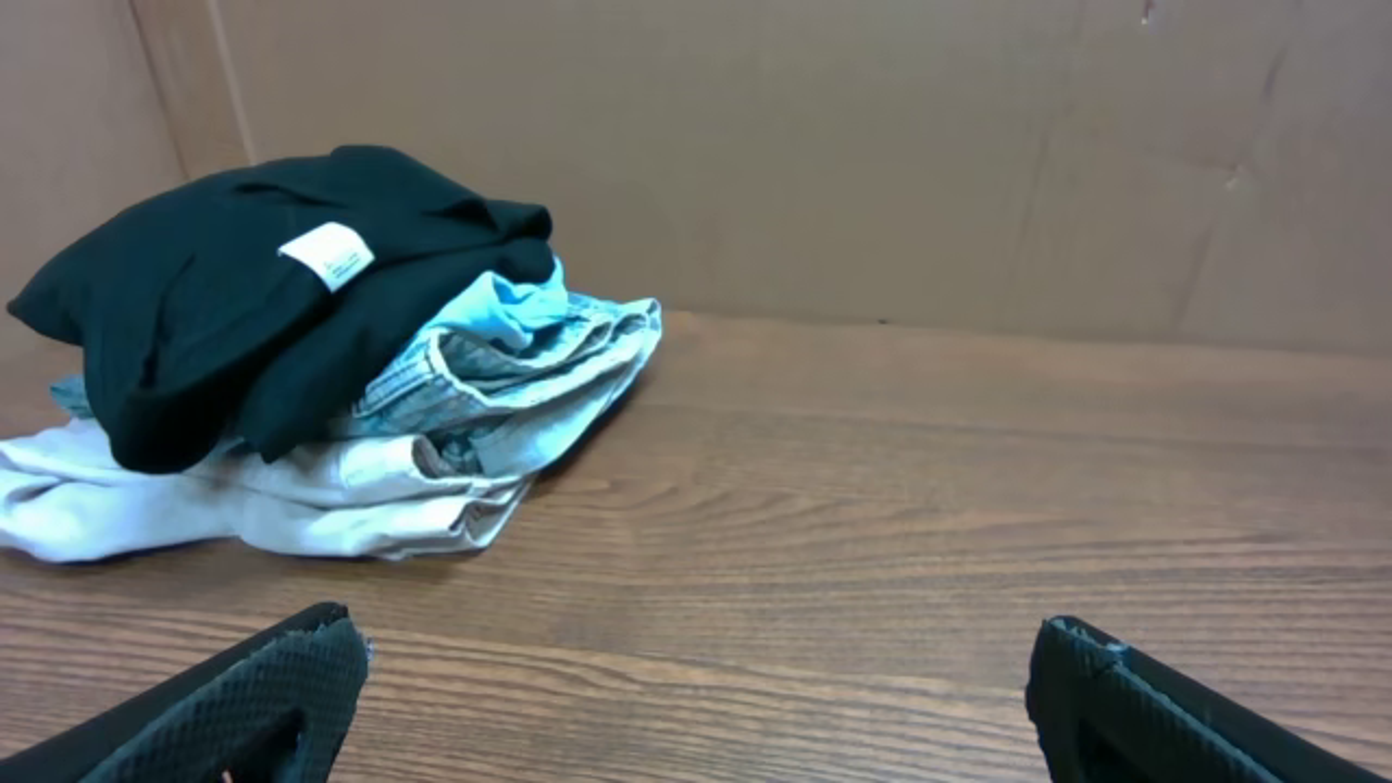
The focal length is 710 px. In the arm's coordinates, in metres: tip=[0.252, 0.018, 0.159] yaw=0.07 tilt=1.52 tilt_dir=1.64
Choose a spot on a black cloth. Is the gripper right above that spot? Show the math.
Black cloth: at (229, 351)
Where the gripper would land: below the picture
Error right in the picture ~ -0.185 m
Error up in the picture ~ 0.186 m
Picture right, in the arm's axes = (cos(yaw), sin(yaw)) = (cos(0.07), sin(0.07)) = (0.998, 0.070)
Picture up, in the arm's axes = (-sin(yaw), cos(yaw)) = (-0.070, 0.998)
Move = error right * picture right + error up * picture up = -0.185 * (0.998, 0.070) + 0.186 * (-0.070, 0.998) = (-0.198, 0.173) m
Goal = tip + move = (0.252, 0.018) + (-0.198, 0.173) = (0.054, 0.191) m
Length of the move = sqrt((-0.198)**2 + 0.173**2) = 0.263 m
Lined up (within 0.02 m)? 0.263 >= 0.02, so no
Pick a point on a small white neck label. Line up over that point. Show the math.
Small white neck label: at (327, 249)
Where the gripper would land: below the picture
Error right in the picture ~ -0.165 m
Error up in the picture ~ 0.240 m
Picture right, in the arm's axes = (cos(yaw), sin(yaw)) = (cos(0.07), sin(0.07)) = (0.998, 0.070)
Picture up, in the arm's axes = (-sin(yaw), cos(yaw)) = (-0.070, 0.998)
Move = error right * picture right + error up * picture up = -0.165 * (0.998, 0.070) + 0.240 * (-0.070, 0.998) = (-0.181, 0.228) m
Goal = tip + move = (0.252, 0.018) + (-0.181, 0.228) = (0.071, 0.246) m
Length of the move = sqrt((-0.181)**2 + 0.228**2) = 0.291 m
Lined up to begin with (within 0.02 m)? 0.291 >= 0.02, so no
